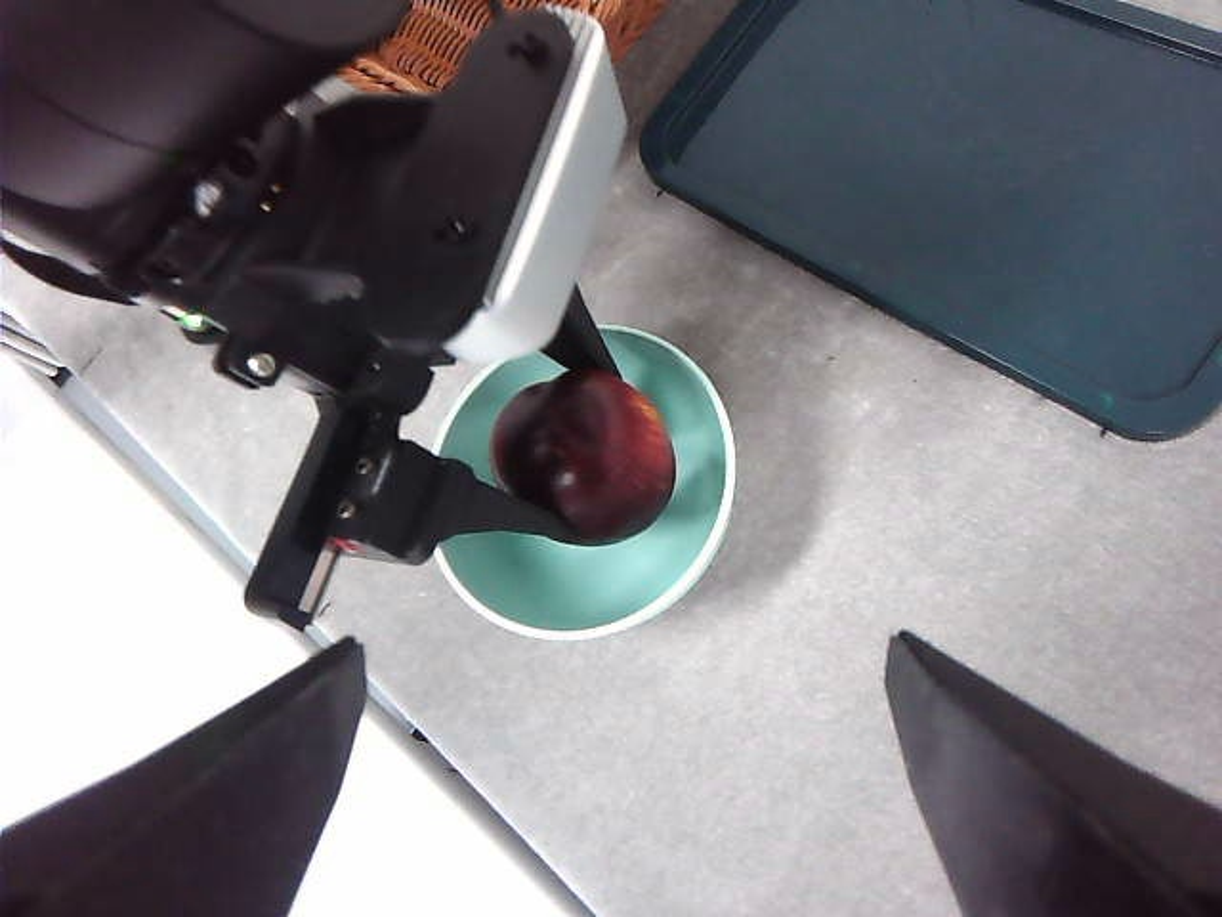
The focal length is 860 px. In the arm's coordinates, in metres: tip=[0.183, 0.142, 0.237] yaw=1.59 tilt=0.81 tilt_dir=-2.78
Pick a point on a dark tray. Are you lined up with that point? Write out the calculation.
Dark tray: pixel (955, 172)
Going straight down, the gripper lands at: (817, 752)
Gap right in the image: about 0.074 m
Gap up in the image: about 0.229 m
Image right, in the arm's axes = (cos(yaw), sin(yaw)) = (cos(1.59), sin(1.59)) = (-0.019, 1.000)
Image up, in the arm's axes = (-sin(yaw), cos(yaw)) = (-1.000, -0.019)
Move = gap right * image right + gap up * image up = 0.074 * (-0.019, 1.000) + 0.229 * (-1.000, -0.019) = (-0.230, 0.070) m
Target = tip + move = (0.183, 0.142) + (-0.230, 0.070) = (-0.047, 0.212) m
Length of the move = sqrt((-0.230)^2 + 0.070^2) = 0.240 m
Lined up (within 0.02 m)? 0.240 >= 0.02, so no
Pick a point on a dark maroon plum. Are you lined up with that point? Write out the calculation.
Dark maroon plum: pixel (587, 457)
Going straight down, the gripper lands at: (817, 752)
Gap right in the image: about -0.049 m
Gap up in the image: about 0.077 m
Image right, in the arm's axes = (cos(yaw), sin(yaw)) = (cos(1.59), sin(1.59)) = (-0.019, 1.000)
Image up, in the arm's axes = (-sin(yaw), cos(yaw)) = (-1.000, -0.019)
Move = gap right * image right + gap up * image up = -0.049 * (-0.019, 1.000) + 0.077 * (-1.000, -0.019) = (-0.076, -0.050) m
Target = tip + move = (0.183, 0.142) + (-0.076, -0.050) = (0.107, 0.092) m
Length of the move = sqrt((-0.076)^2 + (-0.050)^2) = 0.091 m
Lined up (within 0.02 m)? 0.091 >= 0.02, so no
